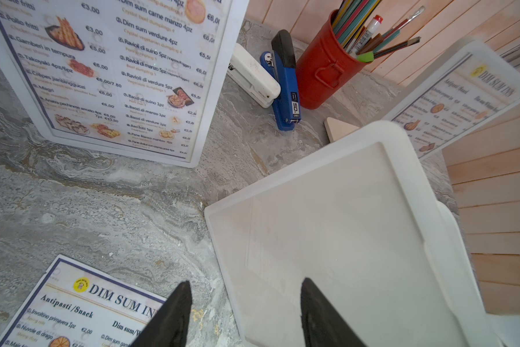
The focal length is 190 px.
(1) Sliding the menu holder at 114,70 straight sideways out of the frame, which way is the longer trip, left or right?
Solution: right
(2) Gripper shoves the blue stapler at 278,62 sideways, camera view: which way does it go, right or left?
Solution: right
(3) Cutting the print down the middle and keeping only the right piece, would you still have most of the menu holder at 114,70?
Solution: no
